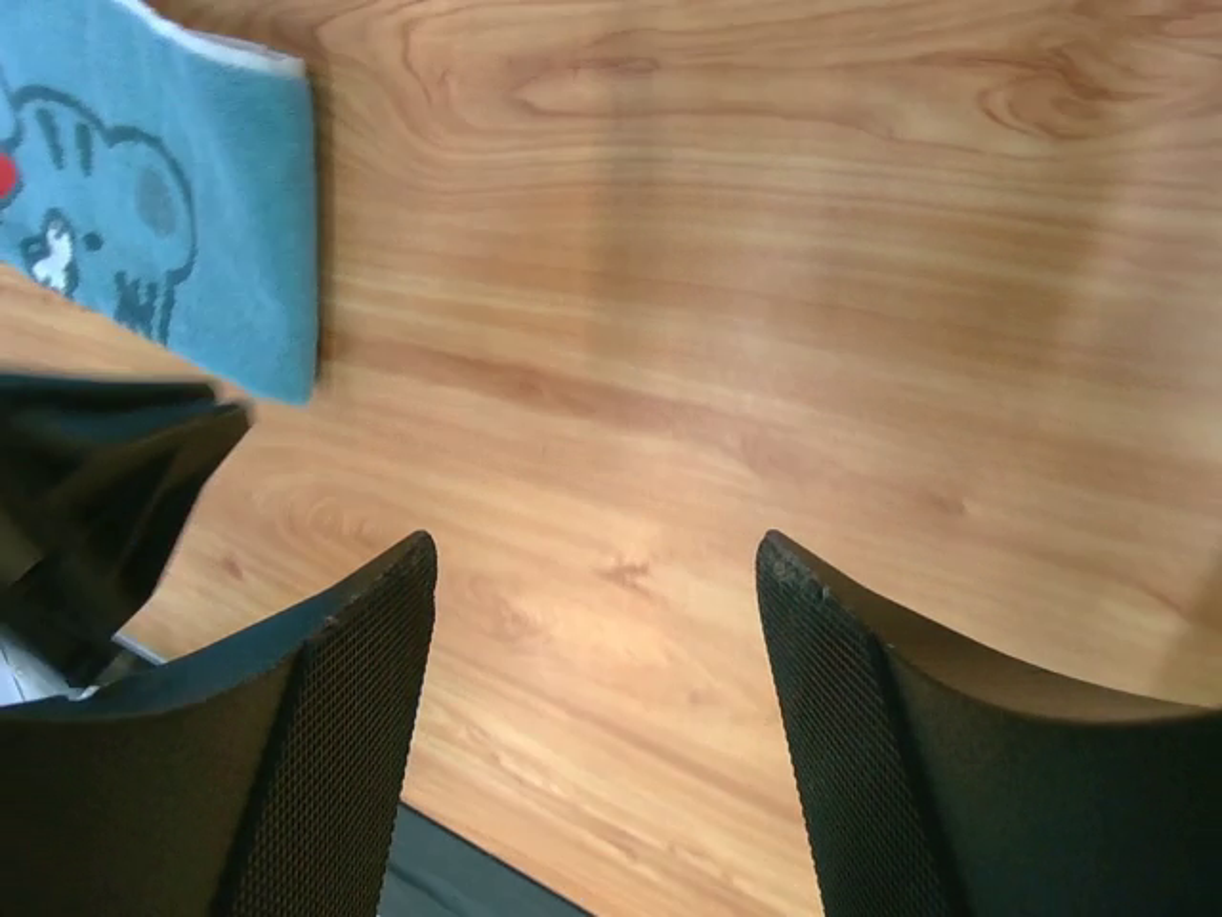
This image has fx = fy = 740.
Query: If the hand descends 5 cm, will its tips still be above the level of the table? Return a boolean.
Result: true
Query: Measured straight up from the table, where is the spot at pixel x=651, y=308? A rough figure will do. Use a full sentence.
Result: Relative to the table, the height of the spot at pixel x=651, y=308 is 0 cm.
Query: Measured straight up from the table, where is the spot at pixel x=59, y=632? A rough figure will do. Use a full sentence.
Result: Measured up from the table, the spot at pixel x=59, y=632 is at 13 cm.
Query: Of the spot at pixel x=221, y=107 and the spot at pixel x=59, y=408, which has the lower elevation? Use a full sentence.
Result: Of the spot at pixel x=221, y=107 and the spot at pixel x=59, y=408, the spot at pixel x=221, y=107 is lower.
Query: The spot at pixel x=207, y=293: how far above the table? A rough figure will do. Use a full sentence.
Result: Relative to the table, the height of the spot at pixel x=207, y=293 is 2 cm.
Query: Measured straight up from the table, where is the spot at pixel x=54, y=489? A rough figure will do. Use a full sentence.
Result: Relative to the table, the height of the spot at pixel x=54, y=489 is 12 cm.
